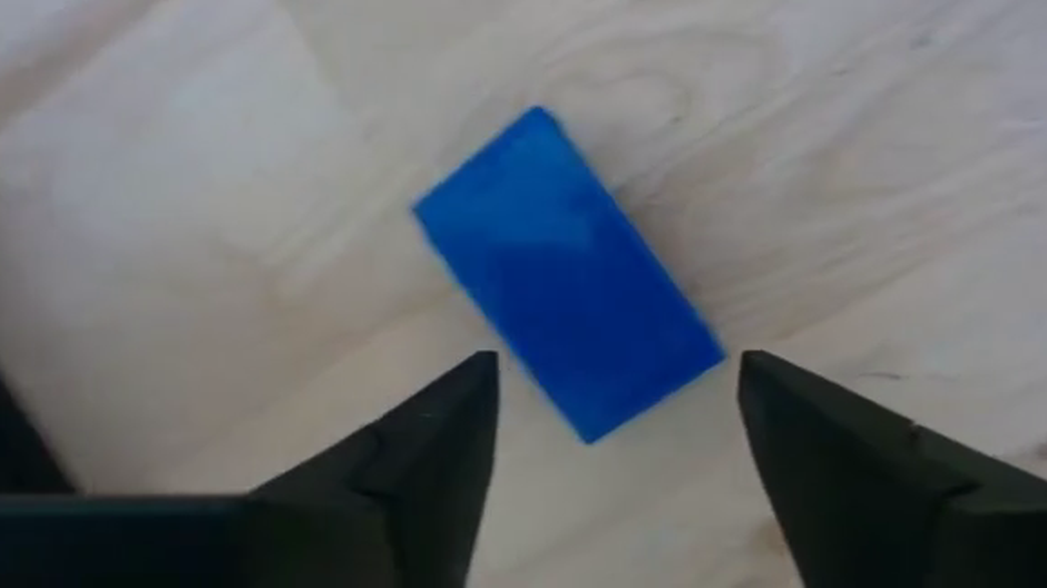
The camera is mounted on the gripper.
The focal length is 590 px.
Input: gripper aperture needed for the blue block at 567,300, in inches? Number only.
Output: 1.3
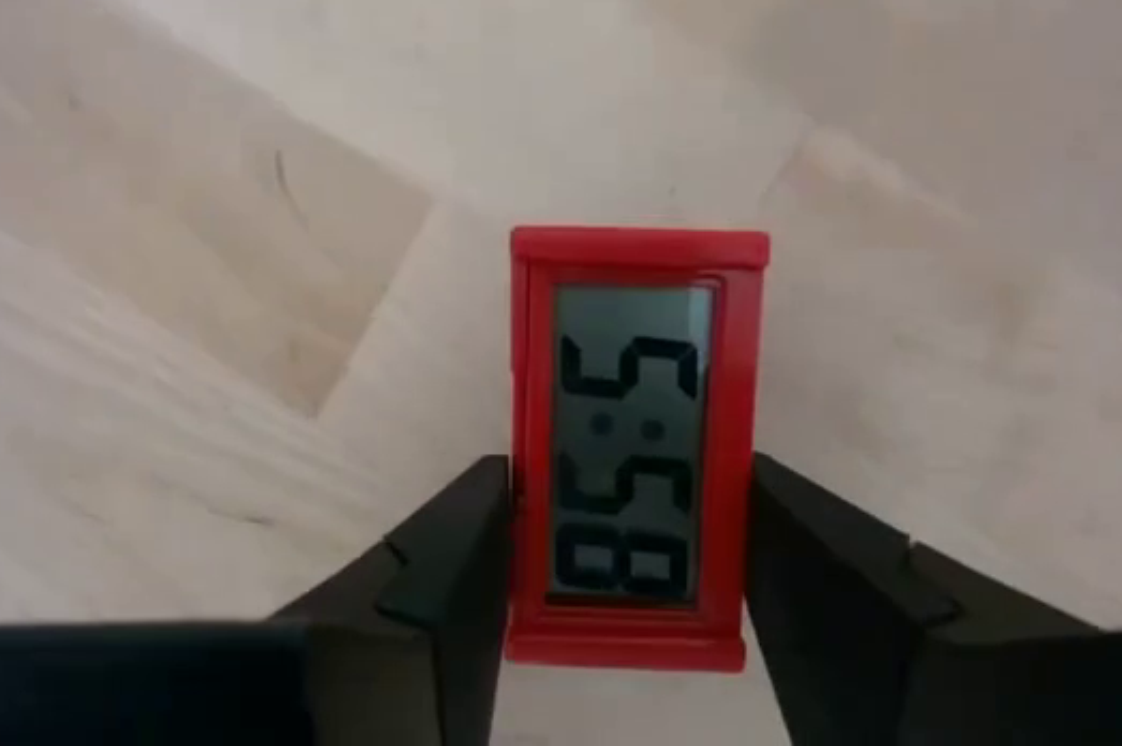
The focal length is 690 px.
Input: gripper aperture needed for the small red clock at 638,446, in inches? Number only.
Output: 1.3
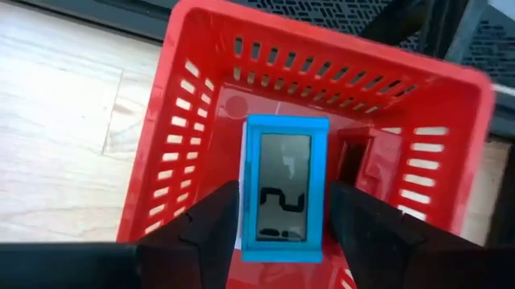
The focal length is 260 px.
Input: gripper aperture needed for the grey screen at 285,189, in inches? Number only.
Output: 0.8
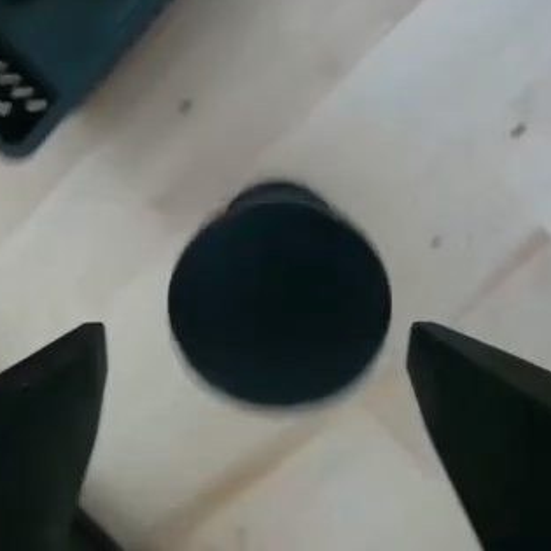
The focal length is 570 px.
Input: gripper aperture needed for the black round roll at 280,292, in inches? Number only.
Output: 1.6
